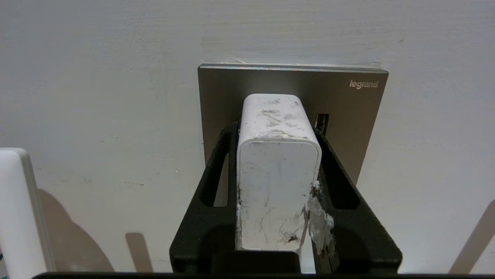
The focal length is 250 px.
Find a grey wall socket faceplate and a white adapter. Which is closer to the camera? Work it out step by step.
Grey wall socket faceplate: at (356, 116), depth: about 12.9 cm
White adapter: at (277, 182), depth: about 9.7 cm
Compare the depths: 9.7 < 12.9
Answer: white adapter
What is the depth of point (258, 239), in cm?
11.1
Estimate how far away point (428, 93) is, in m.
0.132
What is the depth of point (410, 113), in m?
0.138
